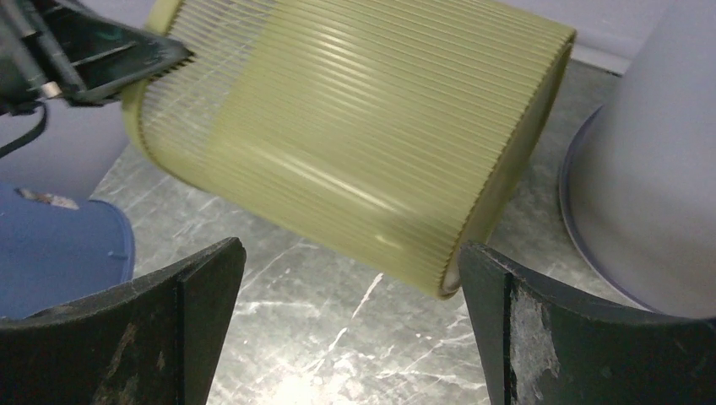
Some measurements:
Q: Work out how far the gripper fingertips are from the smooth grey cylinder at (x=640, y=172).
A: about 7.4 inches
